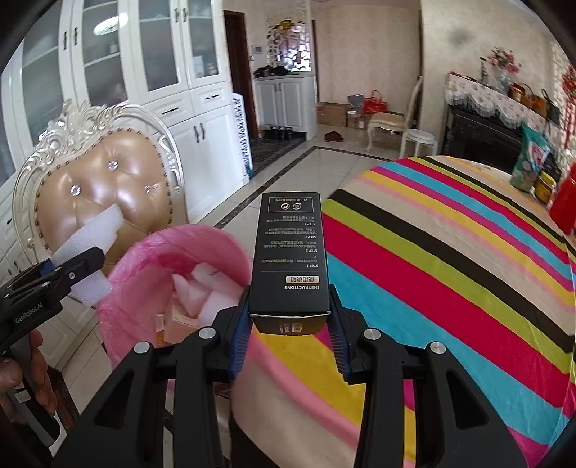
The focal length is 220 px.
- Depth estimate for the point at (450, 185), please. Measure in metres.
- Around 0.46 meters
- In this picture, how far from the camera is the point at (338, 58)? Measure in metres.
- Around 2.92 meters
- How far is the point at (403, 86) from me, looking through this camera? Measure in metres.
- Around 2.72 meters
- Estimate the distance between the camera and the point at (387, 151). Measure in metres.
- Around 2.59 meters
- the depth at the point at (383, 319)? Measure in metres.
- Around 0.23 meters
